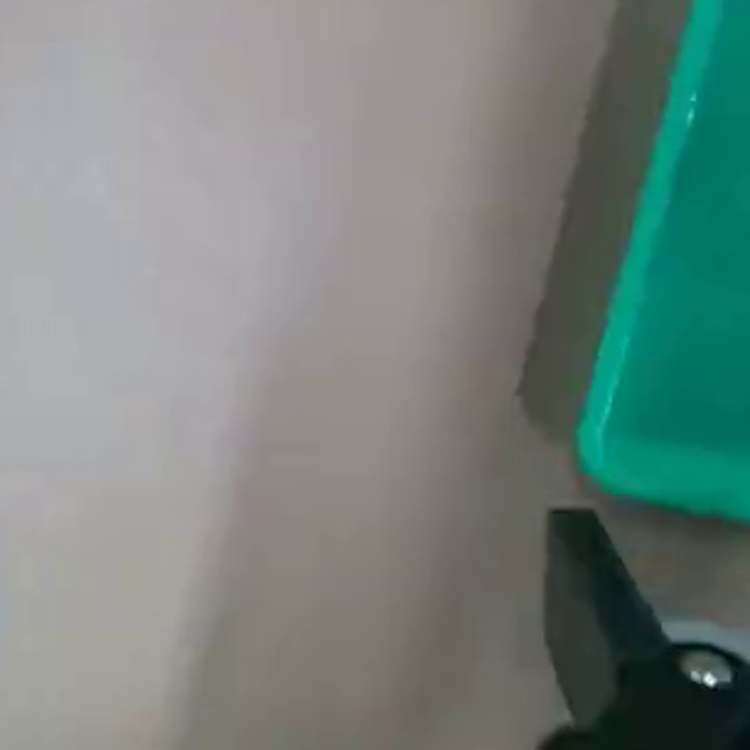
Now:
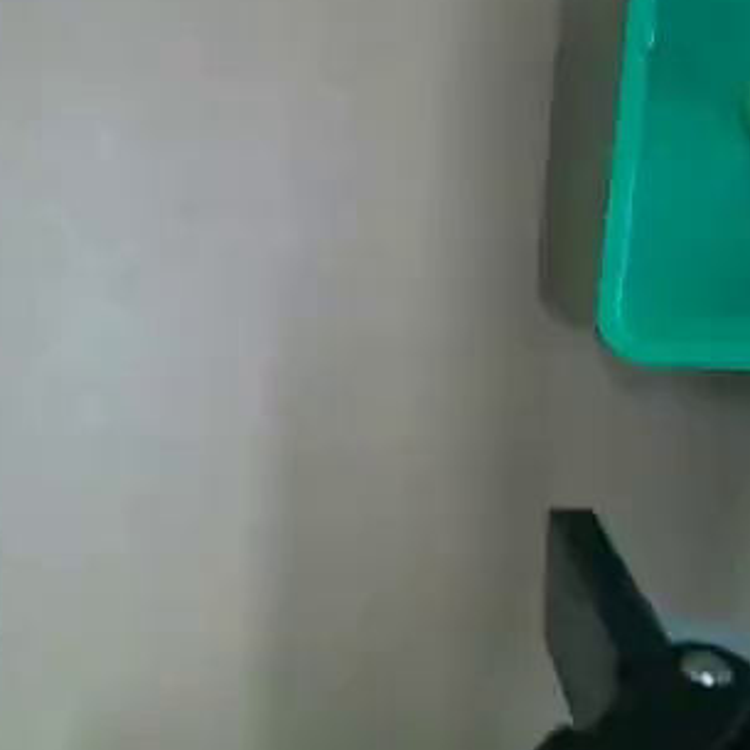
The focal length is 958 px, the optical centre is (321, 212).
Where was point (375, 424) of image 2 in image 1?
[327, 504]
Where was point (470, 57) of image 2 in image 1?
[488, 146]
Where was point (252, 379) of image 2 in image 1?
[208, 438]
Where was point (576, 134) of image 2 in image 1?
[585, 242]
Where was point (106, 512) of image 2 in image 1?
[36, 549]
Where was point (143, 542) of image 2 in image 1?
[70, 585]
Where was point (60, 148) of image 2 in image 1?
[47, 170]
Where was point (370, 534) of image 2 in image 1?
[304, 616]
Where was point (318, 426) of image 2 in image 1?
[269, 497]
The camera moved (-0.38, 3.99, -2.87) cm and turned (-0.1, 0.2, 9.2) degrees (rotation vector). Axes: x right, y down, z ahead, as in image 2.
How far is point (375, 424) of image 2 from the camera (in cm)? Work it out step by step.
Same point in image 1: (327, 504)
Lens distortion: small
Without the rotation = (327, 504) rotated by (0.1, -0.2, -9.2) degrees = (370, 498)
Parallax in y = 498 - 424 = 74 px
Pixels from centre = 498 - 212 = 286 px
Depth = (focal length · move down - pixels from centre · move ahead) / parallax = (958 · 3.99 - 286 · (-2.87)) / 74 = (3822.42 - (-820.82)) / 74 = 4643.24 / 74 = 62.7 cm
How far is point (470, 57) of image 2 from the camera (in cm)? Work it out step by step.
Same point in image 1: (488, 146)
Lens distortion: small
Without the rotation = (488, 146) rotated by (0.1, -0.2, -9.2) degrees = (472, 119)
Parallax in y = 119 - 57 = 62 px
Pixels from centre = 119 - 212 = -93 px
Depth = (focal length · move down - pixels from centre · move ahead) / parallax = (958 · 3.99 - (-93) · (-2.87)) / 62 = (3822.42 - 266.91) / 62 = 3555.51 / 62 = 57.3 cm
